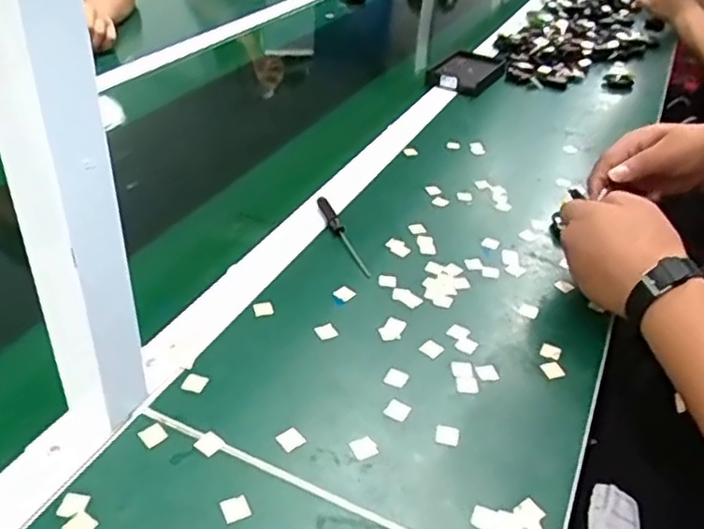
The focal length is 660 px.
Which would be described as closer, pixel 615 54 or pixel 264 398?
pixel 264 398

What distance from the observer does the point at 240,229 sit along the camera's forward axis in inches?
27.23

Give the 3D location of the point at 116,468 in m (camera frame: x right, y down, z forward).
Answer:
(-0.157, 0.136, 0.440)

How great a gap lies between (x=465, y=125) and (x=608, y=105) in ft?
1.047

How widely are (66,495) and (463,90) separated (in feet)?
2.686

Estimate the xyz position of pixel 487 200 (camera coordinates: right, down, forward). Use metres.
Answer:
(0.159, -0.075, 0.775)

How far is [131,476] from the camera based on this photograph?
43.6 cm

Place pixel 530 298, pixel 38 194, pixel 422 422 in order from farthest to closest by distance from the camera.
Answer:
pixel 530 298 > pixel 422 422 > pixel 38 194

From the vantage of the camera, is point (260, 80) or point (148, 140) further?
point (148, 140)

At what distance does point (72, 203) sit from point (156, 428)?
18.6 cm

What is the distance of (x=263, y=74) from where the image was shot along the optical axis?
1769mm

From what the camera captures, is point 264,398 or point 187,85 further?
point 187,85

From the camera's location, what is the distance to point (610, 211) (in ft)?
1.808

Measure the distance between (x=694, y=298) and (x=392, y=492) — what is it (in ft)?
0.883

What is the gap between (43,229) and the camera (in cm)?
37.1

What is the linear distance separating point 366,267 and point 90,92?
34.9cm

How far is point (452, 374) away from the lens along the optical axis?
538 mm

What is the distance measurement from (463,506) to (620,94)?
36.02 inches

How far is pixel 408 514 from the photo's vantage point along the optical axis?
1.397ft

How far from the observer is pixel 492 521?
430 mm

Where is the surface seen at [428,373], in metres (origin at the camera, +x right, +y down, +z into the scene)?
(0.062, 0.088, 0.535)

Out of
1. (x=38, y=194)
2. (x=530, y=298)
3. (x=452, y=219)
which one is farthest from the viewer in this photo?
(x=452, y=219)

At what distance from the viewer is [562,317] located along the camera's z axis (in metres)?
0.607
